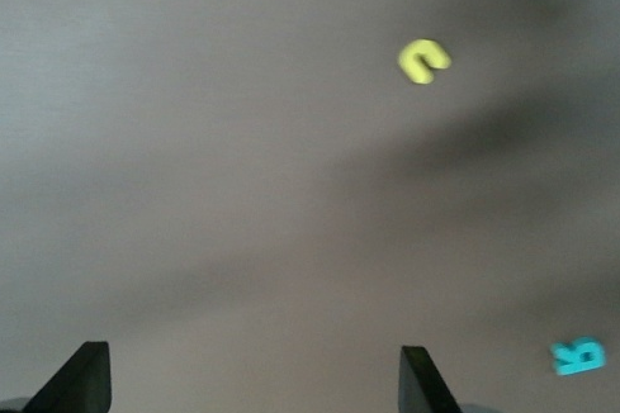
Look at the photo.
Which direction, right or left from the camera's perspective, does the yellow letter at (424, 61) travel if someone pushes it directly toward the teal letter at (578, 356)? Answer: Right.
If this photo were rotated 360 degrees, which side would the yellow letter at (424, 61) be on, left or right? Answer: Right.
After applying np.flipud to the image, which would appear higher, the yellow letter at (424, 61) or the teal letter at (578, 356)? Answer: The teal letter.
